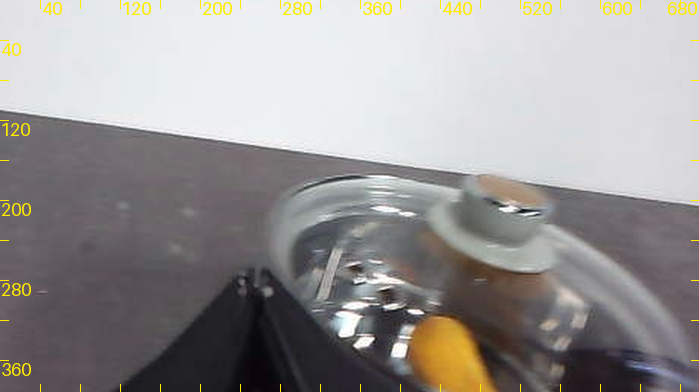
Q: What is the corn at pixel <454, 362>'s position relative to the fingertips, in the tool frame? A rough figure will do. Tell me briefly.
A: Shift 12 centimetres to the right, 18 centimetres down and 22 centimetres forward.
